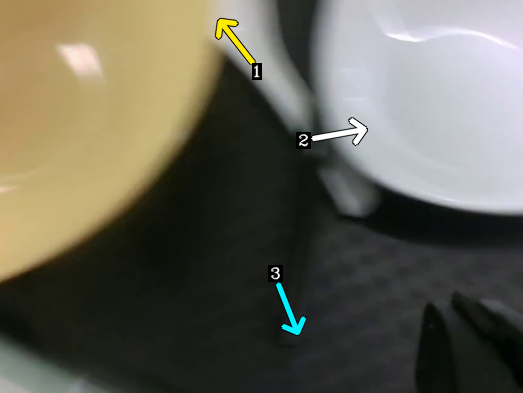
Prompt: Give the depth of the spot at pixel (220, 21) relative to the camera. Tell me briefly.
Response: The camera is 0.280 m from the spot at pixel (220, 21).

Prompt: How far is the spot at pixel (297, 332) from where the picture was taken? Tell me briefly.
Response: Roughly 0.239 m.

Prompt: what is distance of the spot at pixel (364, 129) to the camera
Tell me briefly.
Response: About 0.245 m.

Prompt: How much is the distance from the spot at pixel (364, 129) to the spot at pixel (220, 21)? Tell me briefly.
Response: About 0.093 m, straight-line.

